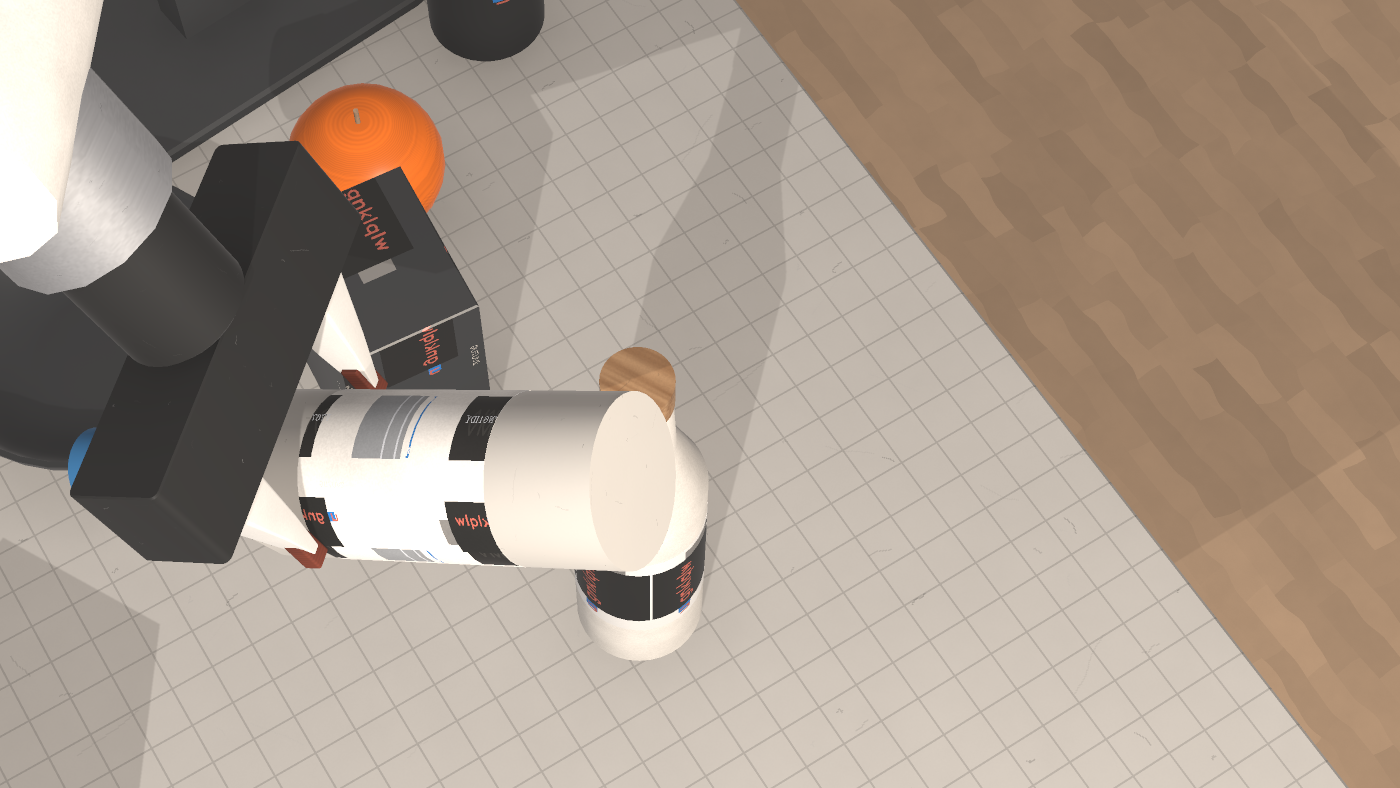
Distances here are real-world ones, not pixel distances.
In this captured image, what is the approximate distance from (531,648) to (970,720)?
210 millimetres

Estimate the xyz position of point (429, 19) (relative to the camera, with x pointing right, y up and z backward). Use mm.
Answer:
(-146, 202, -1266)

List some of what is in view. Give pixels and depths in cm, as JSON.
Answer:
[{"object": "bottle", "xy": [474, 476], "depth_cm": 77.1}]

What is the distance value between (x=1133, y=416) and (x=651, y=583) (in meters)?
0.93

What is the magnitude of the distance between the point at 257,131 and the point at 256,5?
0.07 m

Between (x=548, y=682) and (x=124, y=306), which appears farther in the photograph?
(x=548, y=682)

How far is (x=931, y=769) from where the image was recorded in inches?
42.81

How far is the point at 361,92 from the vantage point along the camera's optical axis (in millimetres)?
1169

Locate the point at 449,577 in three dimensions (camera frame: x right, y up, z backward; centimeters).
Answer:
(-12.0, -8.8, -112.6)

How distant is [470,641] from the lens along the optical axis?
1.11 m

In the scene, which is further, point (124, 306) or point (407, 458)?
point (407, 458)

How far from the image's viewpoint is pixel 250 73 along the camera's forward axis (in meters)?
1.24

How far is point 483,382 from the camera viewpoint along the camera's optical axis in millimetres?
1116

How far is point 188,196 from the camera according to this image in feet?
3.85

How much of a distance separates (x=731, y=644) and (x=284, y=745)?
0.21 m

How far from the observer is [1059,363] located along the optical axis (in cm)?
190.1

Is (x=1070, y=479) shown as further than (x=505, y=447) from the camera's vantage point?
Yes

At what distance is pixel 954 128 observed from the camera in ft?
6.57
